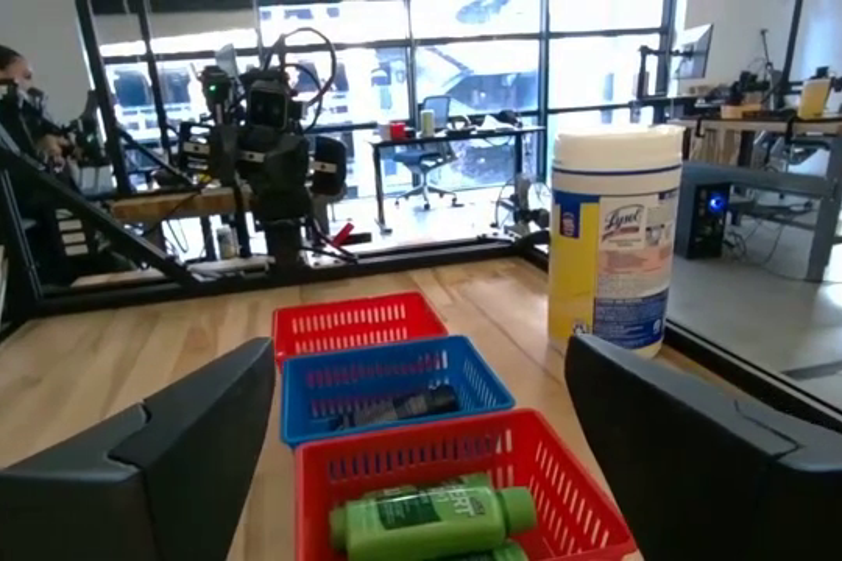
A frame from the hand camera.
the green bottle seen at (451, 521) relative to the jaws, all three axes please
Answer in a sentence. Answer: In the end effector's own frame, reaching the green bottle seen at (451, 521) takes a move of 2.3 cm right, 14.5 cm down and 9.8 cm forward.
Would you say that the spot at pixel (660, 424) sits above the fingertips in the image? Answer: No.
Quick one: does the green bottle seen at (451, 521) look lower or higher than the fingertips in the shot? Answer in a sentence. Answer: The green bottle seen at (451, 521) is lower in the shot.
